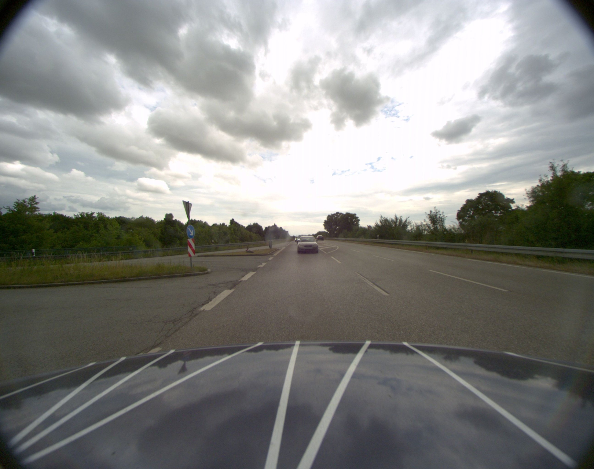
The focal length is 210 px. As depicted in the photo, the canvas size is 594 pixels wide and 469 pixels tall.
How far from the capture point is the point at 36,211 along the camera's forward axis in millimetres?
23248

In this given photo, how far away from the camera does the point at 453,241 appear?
51.7 feet

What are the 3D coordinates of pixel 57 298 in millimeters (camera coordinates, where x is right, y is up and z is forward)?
(-7038, -1797, 6102)

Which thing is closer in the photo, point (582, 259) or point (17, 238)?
point (582, 259)

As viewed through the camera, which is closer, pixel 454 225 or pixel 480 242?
pixel 480 242

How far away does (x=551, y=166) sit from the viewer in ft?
32.9

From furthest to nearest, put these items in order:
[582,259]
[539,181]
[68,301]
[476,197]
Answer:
[476,197]
[539,181]
[582,259]
[68,301]

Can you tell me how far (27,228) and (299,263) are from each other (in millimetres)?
31126

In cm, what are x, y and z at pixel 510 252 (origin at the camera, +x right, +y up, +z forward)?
(974, -69, 956)

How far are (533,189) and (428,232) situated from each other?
8297 mm

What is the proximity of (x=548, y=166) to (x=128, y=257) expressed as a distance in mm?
29916

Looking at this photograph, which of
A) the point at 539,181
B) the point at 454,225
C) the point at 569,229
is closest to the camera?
the point at 569,229

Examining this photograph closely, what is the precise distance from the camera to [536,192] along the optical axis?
10025 millimetres

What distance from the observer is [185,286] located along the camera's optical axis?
7.21 meters

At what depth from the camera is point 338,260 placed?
12696 millimetres

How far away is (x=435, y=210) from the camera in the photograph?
60.0ft

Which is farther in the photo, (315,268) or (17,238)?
(17,238)

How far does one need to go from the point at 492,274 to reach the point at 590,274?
2532 mm

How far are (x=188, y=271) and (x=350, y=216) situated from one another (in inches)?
2392

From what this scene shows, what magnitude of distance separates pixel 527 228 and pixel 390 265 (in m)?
7.51

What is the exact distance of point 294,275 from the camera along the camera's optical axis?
28.6 ft

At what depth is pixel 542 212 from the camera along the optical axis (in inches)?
398

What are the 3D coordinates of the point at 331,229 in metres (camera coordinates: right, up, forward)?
(11.92, 2.58, 74.46)
